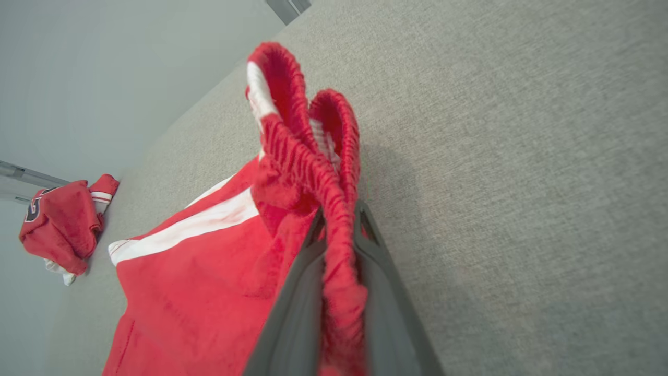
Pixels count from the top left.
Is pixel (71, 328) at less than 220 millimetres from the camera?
no
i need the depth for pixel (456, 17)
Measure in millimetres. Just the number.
171
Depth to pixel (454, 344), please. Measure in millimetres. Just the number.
114
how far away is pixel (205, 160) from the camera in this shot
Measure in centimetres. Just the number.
28.3
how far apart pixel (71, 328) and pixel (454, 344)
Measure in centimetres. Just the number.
52.2
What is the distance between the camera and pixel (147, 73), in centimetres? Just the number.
62.4
